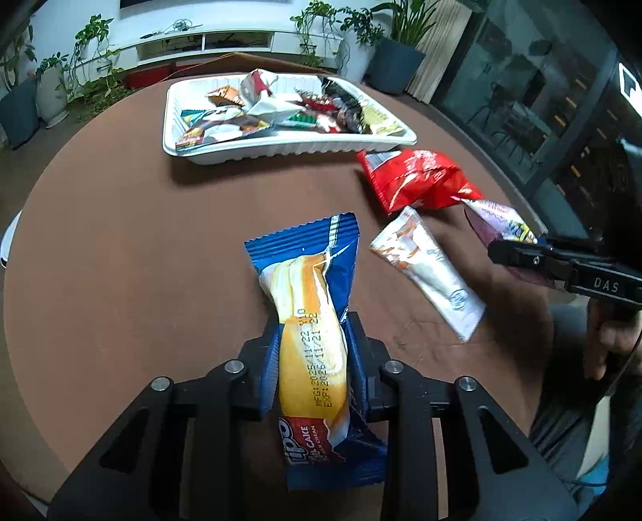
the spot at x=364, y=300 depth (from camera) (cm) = 16.9
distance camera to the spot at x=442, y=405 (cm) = 6.3
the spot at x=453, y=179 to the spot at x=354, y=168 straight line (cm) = 10.4
